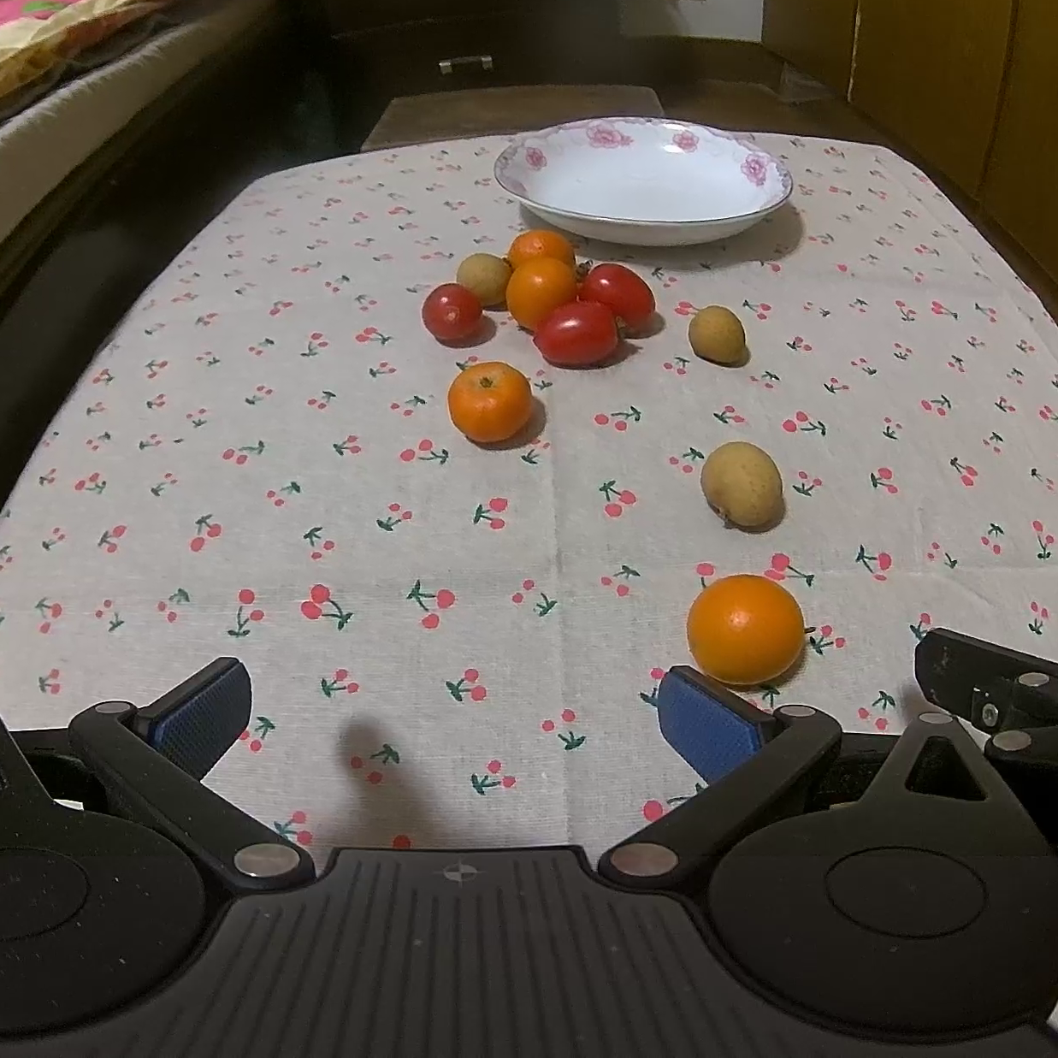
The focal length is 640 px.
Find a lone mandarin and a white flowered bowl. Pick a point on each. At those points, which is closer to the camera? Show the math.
Lone mandarin: pixel (489, 402), depth: about 24.1 cm
White flowered bowl: pixel (646, 182), depth: about 37.6 cm
Compare the depths: 24.1 < 37.6
Closer: lone mandarin
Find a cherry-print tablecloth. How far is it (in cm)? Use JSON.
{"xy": [376, 477], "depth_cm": 25.2}
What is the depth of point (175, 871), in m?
0.056
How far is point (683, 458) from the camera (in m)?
0.239
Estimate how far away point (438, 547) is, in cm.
22.8
